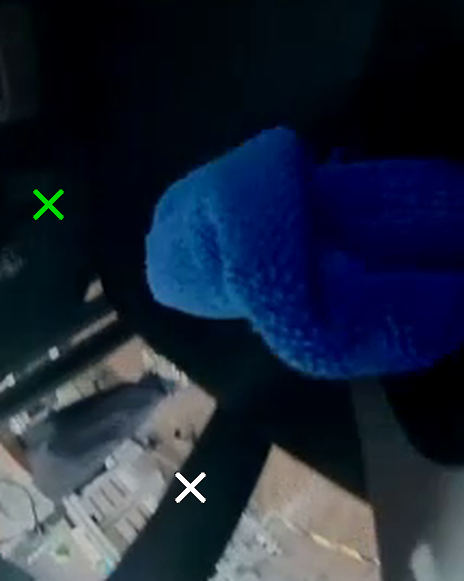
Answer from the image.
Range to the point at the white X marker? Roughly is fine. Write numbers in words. twenty-three centimetres
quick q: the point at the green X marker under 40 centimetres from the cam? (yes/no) yes
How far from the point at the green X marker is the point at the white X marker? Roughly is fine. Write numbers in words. twenty-four centimetres
